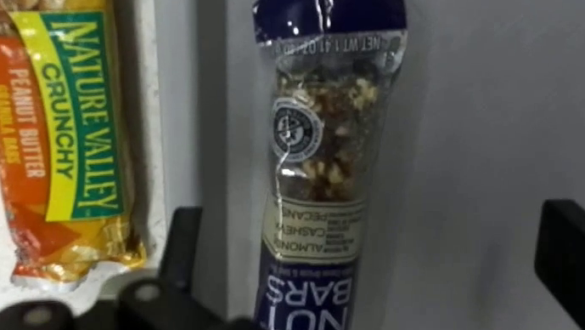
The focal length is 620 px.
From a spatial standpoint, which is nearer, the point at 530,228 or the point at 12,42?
the point at 12,42

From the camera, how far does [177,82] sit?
0.184 meters

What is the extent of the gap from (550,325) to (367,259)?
0.267ft

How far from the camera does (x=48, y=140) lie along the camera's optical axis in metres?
0.182

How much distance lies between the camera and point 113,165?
0.622 feet

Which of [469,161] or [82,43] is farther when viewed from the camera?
[469,161]

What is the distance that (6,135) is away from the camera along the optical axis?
180 millimetres

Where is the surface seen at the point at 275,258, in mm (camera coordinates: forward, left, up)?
(212, 6, -32)

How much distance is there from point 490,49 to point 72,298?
178 millimetres

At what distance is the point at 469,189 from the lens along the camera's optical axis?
225 mm

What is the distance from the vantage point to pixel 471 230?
23.2 centimetres

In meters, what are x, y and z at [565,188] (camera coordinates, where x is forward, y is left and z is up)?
(0.226, -0.096, -0.008)

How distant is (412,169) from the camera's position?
22.0 cm

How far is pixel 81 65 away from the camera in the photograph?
0.569ft

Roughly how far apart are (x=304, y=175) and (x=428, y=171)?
5.0 cm

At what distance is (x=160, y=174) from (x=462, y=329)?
135 millimetres

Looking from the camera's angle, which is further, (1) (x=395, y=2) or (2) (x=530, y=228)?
(2) (x=530, y=228)

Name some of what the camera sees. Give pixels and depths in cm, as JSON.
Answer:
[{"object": "Nature Valley granola bar", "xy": [67, 122], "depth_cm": 18.0}, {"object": "wrapped nut bar", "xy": [329, 156], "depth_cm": 19.4}, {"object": "gray tray", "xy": [564, 71], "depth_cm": 20.7}]
